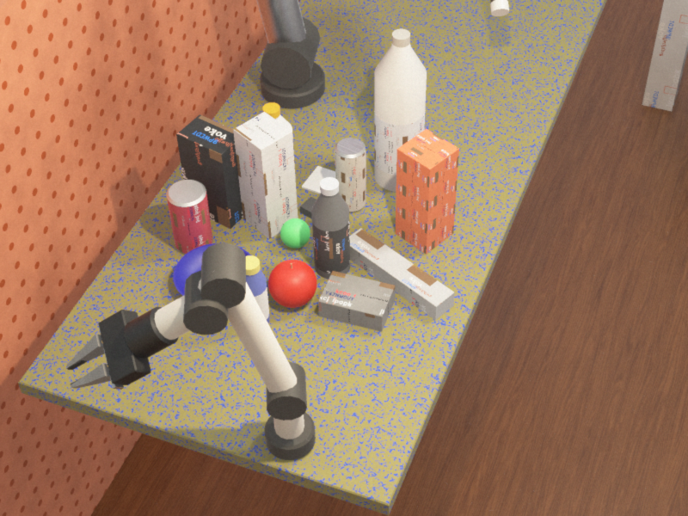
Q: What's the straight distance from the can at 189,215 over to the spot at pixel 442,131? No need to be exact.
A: 2 feet
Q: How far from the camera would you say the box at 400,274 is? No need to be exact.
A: 6 feet
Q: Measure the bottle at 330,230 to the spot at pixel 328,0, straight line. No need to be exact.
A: 3 feet
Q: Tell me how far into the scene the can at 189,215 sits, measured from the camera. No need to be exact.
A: 6 feet
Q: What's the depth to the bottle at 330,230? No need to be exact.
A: 6 feet
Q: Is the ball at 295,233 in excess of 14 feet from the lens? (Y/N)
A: N
